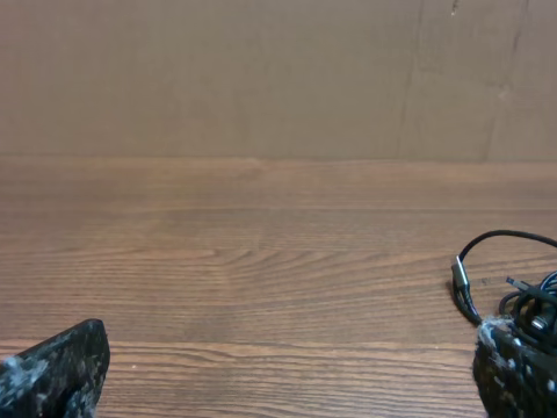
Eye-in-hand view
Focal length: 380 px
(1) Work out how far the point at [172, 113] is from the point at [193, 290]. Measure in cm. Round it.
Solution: Somewhere around 35 cm.
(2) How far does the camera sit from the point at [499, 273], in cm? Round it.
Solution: Its depth is about 36 cm.
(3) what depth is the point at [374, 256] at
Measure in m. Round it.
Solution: Around 0.39 m.
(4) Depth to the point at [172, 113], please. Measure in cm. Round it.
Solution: It's roughly 60 cm from the lens.
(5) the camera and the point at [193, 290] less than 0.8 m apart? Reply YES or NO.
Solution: YES
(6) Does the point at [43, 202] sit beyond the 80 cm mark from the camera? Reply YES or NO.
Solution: NO
